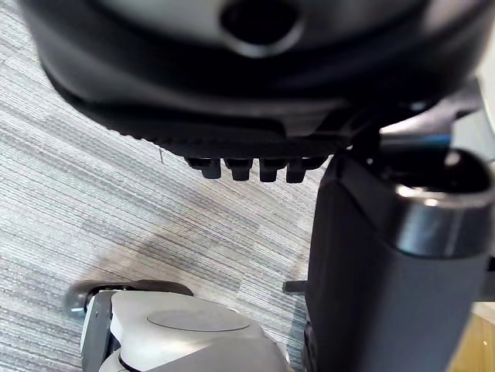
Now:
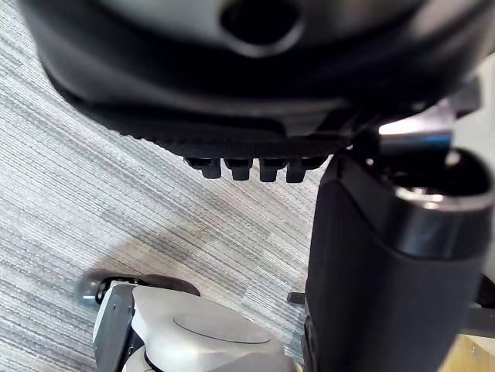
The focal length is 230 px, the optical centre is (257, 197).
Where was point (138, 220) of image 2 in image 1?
[121, 227]
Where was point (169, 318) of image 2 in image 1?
[144, 317]
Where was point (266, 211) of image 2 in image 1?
[252, 204]
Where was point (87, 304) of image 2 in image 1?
[77, 316]
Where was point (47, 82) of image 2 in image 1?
[11, 96]
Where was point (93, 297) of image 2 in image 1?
[81, 309]
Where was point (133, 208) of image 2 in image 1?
[114, 215]
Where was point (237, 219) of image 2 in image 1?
[224, 215]
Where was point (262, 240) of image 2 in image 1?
[251, 233]
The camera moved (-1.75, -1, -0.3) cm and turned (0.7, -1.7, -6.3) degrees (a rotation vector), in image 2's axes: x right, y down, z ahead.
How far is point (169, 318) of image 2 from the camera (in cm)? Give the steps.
Same point in image 1: (144, 317)
Lens distortion: small
With the camera's turn undone = (144, 317) rotated by (-0.7, 1.7, 6.3) degrees = (139, 306)
Parallax in x = 139 − 169 = -30 px
Pixels from centre = 139 − 257 = -118 px
Depth = (focal length × move right − pixels from centre × move ahead) ÷ parallax = (230 × (-1.75) − (-118) × (-0.3)) ÷ (-30) = (-402.5 − 35.4) ÷ (-30) = -437.9 ÷ (-30) = 14.6 cm
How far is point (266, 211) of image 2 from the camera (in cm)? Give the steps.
Same point in image 1: (252, 204)
Lens distortion: small
With the camera's turn undone = (252, 204) rotated by (-0.7, 1.7, 6.3) degrees = (258, 207)
Parallax in x = 258 − 266 = -8 px, too small to triangulate
Depth ≈ 51.7 cm
